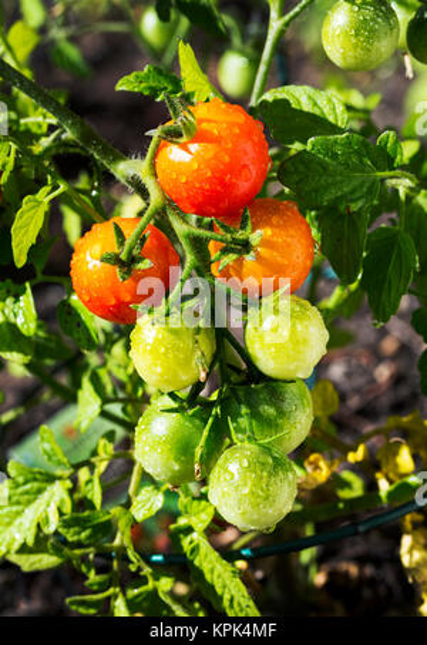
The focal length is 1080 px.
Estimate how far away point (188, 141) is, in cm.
37.9
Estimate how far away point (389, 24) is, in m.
0.42
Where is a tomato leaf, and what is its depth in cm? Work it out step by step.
Pixel: (336, 171)
Opposite edges: (278, 175), (389, 167)
Apparent size = sqrt((389 - 278)^2 + (175 - 167)^2) = 111 px
Actual size: about 4.1 cm
Depth = focal length * actual size / apparent size = 1080 * 4.1 / 111 = 39.9 cm
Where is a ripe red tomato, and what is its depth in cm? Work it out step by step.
Pixel: (215, 161)
Opposite edges: (180, 207), (251, 117)
Apparent size = sqrt((251 - 180)^2 + (207 - 117)^2) = 115 px
Actual size: about 4.1 cm
Depth = focal length * actual size / apparent size = 1080 * 4.1 / 115 = 38.5 cm
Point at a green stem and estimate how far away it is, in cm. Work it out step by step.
Pixel: (153, 200)
Opposite edges: (128, 261), (158, 137)
Apparent size = sqrt((158 - 128)^2 + (261 - 137)^2) = 128 px
Actual size: about 4.6 cm
Depth = focal length * actual size / apparent size = 1080 * 4.6 / 128 = 38.8 cm
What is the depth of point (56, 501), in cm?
46.5
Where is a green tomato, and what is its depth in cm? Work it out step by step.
Pixel: (271, 413)
Opposite edges: (221, 409), (312, 416)
Apparent size = sqrt((312 - 221)^2 + (416 - 409)^2) = 91 px
Actual size: about 3.2 cm
Depth = focal length * actual size / apparent size = 1080 * 3.2 / 91 = 38.0 cm
